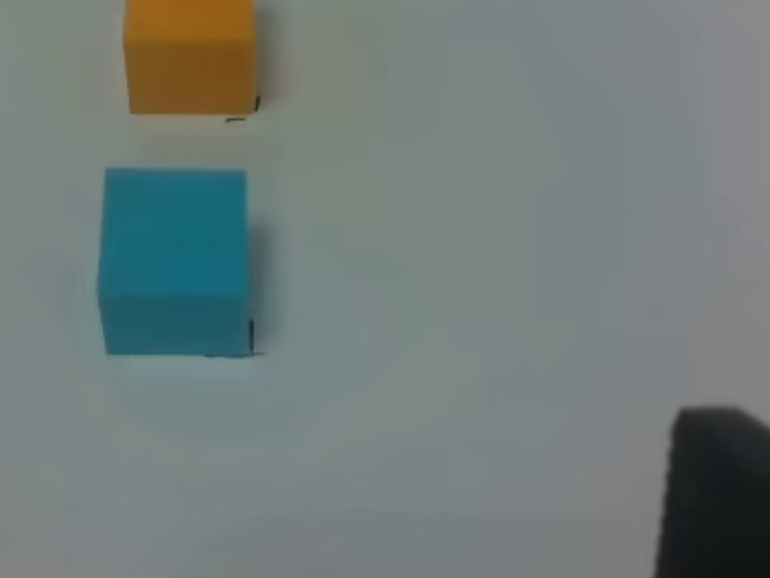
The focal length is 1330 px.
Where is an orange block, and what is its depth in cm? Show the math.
Location: (189, 25)
Edge pixels: (125, 29), (257, 29)
Apparent span = 257 − 125 = 132 px
Real span ≈ 4.1 cm
Depth = focal length × real span ÷ apparent span = 1330 × 4.1 ÷ 132 = 41.3 cm
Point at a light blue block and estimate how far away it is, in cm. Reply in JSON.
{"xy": [176, 259], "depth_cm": 36.8}
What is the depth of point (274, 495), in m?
0.37
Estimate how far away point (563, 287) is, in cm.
40.8
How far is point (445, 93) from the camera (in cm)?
45.0
